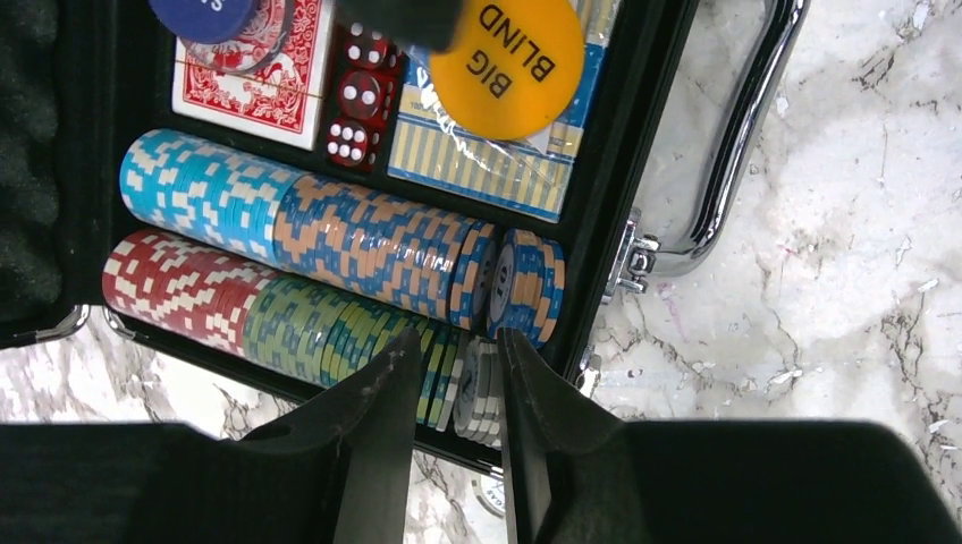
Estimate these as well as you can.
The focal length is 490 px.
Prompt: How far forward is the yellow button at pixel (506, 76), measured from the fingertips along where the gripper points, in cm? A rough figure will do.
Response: approx. 6 centimeters

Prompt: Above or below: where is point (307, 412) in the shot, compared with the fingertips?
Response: below

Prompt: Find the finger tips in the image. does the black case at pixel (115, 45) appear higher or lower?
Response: higher

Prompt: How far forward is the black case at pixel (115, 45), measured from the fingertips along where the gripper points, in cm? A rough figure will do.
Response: approx. 10 centimeters

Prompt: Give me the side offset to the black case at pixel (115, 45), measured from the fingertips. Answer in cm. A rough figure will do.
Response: left by 13 centimeters

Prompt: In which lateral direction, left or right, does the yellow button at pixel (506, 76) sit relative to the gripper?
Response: right

